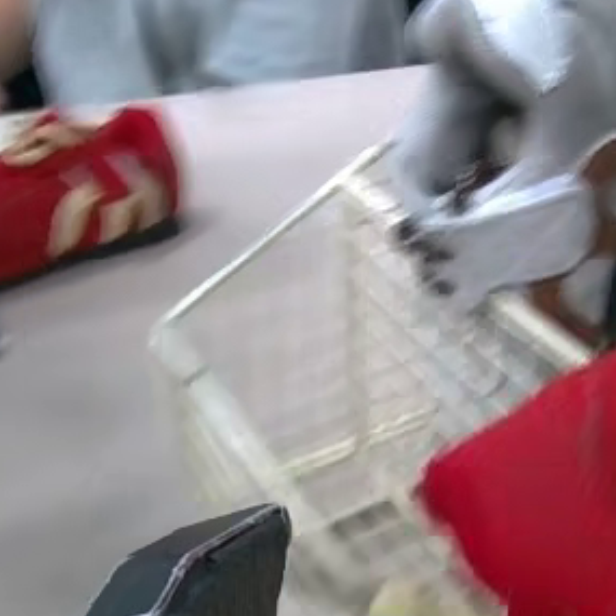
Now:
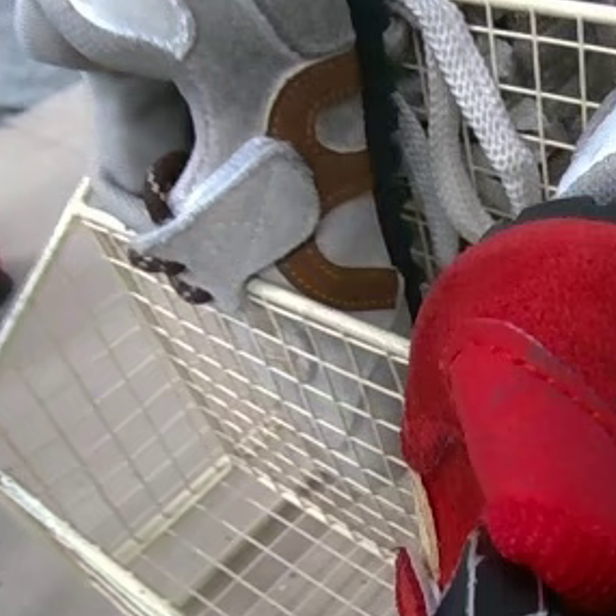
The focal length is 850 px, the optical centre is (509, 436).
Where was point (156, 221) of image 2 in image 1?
[446, 212]
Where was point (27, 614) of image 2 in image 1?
[116, 515]
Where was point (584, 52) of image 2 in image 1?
out of view
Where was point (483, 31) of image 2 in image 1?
out of view
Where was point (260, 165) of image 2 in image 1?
[559, 199]
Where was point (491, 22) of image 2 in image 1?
out of view
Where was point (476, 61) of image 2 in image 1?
out of view
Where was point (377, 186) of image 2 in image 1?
out of view
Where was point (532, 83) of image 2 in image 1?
out of view
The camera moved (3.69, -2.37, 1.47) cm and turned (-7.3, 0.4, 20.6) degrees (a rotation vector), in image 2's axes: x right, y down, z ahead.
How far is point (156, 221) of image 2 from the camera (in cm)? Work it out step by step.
Same point in image 1: (446, 212)
Lens distortion: small
Without the rotation = (446, 212) rotated by (7.3, -0.4, -20.6) degrees = (340, 134)
Disparity in x = 340 − 156 = 184 px
Pixels from centre = 340 − 509 = -169 px
Depth = (focal length × move right − pixels from centre × move ahead) ÷ disparity = (850 × 3.69 − (-169) × 1.47) ÷ 184 = (3136.5 − (-248.43)) ÷ 184 = 3384.93 ÷ 184 = 18.4 cm
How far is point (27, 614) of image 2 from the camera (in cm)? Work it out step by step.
Same point in image 1: (116, 515)
Lens distortion: small
Without the rotation = (116, 515) rotated by (7.3, -0.4, -20.6) degrees = (148, 542)
Disparity in x = 148 − 27 = 121 px
Pixels from centre = 148 − 509 = -361 px
Depth = (focal length × move right − pixels from centre × move ahead) ÷ disparity = (850 × 3.69 − (-361) × 1.47) ÷ 121 = (3136.5 − (-530.67)) ÷ 121 = 3667.17 ÷ 121 = 30.3 cm
